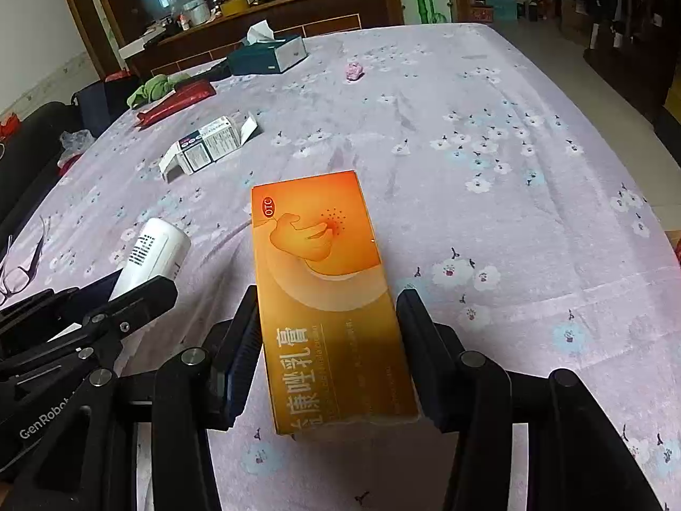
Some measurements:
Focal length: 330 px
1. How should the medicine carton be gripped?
Hold it gently by its two long sides so the thin cardboard isn't crushed.
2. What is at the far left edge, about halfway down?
It is a pair of eyeglasses.
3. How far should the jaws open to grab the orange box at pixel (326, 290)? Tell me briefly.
4.4 centimeters
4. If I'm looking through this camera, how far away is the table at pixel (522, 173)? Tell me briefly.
24.7 centimeters.
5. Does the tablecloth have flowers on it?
Yes, it does.
